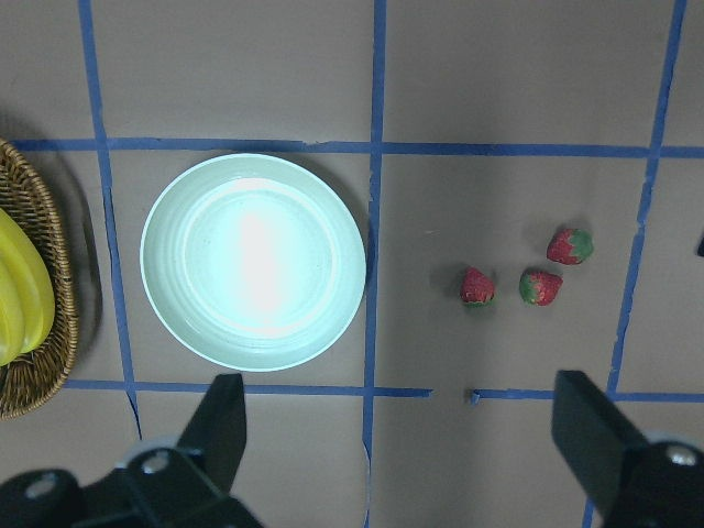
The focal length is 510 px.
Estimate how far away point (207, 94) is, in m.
0.43
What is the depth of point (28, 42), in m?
0.42
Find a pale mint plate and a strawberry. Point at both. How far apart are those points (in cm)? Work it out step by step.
Pale mint plate: at (253, 264), depth ≈ 46.6 cm
Strawberry: at (570, 248), depth ≈ 43.5 cm
Difference in the image plane ≈ 27.5 cm
Depth difference = 46.6 - 43.5 = 3.1 cm
Total distance = sqrt(difference in the image plane^2 + depth difference^2) = sqrt(27.5^2 + 3.1^2) = 27.7 cm
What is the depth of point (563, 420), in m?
0.14
